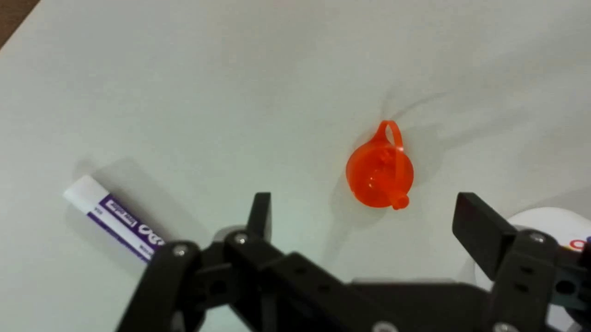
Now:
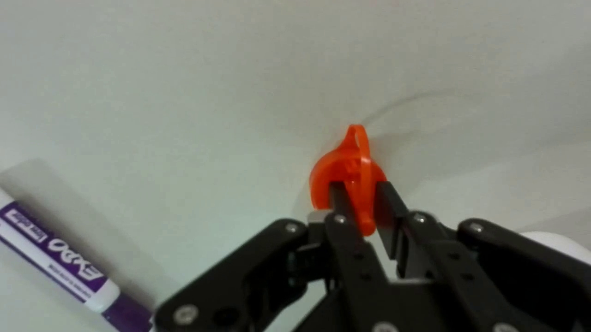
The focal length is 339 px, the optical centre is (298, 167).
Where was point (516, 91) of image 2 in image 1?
[521, 86]
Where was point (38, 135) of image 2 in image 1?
[129, 138]
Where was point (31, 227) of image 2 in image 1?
[125, 214]
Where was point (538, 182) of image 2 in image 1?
[543, 163]
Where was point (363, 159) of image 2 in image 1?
[398, 149]
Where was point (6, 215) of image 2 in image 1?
[106, 204]
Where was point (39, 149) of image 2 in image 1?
[129, 150]
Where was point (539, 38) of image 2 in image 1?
[537, 42]
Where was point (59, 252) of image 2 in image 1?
[147, 235]
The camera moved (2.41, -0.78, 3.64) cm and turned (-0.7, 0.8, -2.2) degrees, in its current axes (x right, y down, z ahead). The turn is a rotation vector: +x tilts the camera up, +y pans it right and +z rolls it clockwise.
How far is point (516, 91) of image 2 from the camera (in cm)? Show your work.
Match in image 1: (521, 86)
Lens distortion: small
Without the rotation = (521, 86) rotated by (0.7, -0.8, 2.2) degrees = (518, 91)
Disparity in x = 518 − 516 = 2 px, too small to triangulate
Estimated depth ≈ 17.1 cm
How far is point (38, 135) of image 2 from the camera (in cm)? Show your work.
Match in image 1: (129, 138)
Lens distortion: small
Without the rotation = (129, 138) rotated by (0.7, -0.8, 2.2) degrees = (124, 127)
Disparity in x = 124 − 38 = 86 px
Pixels from centre = 124 − 298 = -174 px
Depth = (focal length × move right − pixels from centre × move ahead) / disparity = (339 × 2.41 − (-174) × 3.64) / 86 = (816.99 − (-633.36)) / 86 = 1450.35 / 86 = 16.9 cm
